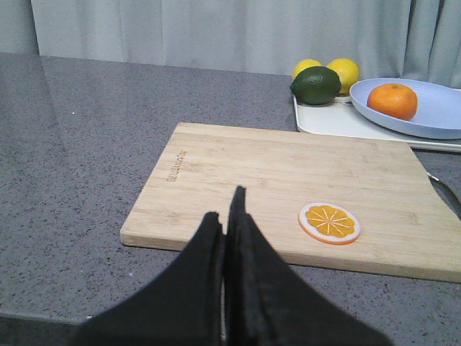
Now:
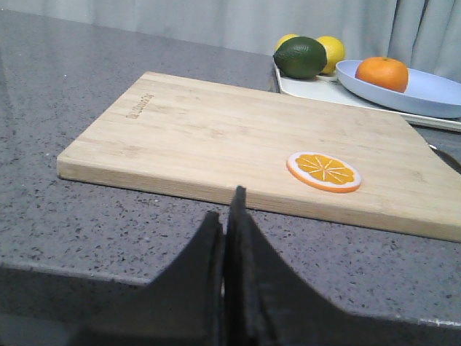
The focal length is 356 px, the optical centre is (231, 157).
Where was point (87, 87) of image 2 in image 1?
[132, 143]
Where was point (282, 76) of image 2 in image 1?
[299, 103]
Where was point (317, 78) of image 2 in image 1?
[334, 100]
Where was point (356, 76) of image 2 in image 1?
[367, 105]
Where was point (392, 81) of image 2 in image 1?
[401, 110]
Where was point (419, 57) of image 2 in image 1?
[436, 65]
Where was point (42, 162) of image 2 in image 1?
[108, 230]
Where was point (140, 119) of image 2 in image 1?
[178, 182]
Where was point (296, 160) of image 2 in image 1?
[306, 214]
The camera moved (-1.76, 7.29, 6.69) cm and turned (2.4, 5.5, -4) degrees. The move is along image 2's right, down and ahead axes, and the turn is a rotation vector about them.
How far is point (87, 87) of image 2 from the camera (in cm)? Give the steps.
In image 1: (132, 143)
Lens distortion: small
Corrected for the turn = (132, 143) rotated by (-2.4, -5.5, 4) degrees = (95, 149)
Parallax in y = 149 - 87 = 62 px
Pixels from centre = 149 - 157 = -8 px
Depth = (focal length * move down - pixels from centre * move ahead) / parallax = (356 * 7.29 - (-8) * 6.69) / 62 = (2595.24 - (-53.52)) / 62 = 2648.76 / 62 = 42.7 cm
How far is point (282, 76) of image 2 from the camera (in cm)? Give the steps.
In image 1: (299, 103)
Lens distortion: small
Corrected for the turn = (299, 103) rotated by (-2.4, -5.5, 4) degrees = (267, 122)
Parallax in y = 122 - 76 = 46 px
Pixels from centre = 122 - 157 = -35 px
Depth = (focal length * move down - pixels from centre * move ahead) / parallax = (356 * 7.29 - (-35) * 6.69) / 46 = (2595.24 - (-234.15)) / 46 = 2829.39 / 46 = 61.5 cm
